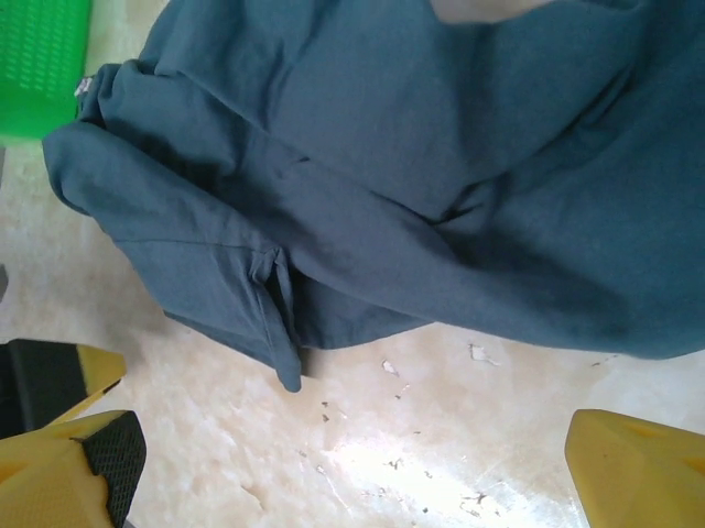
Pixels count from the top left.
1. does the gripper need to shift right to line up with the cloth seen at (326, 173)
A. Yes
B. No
B. No
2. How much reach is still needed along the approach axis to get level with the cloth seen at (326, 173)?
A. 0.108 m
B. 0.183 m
B. 0.183 m
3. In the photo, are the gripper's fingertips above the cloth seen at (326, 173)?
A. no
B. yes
A. no
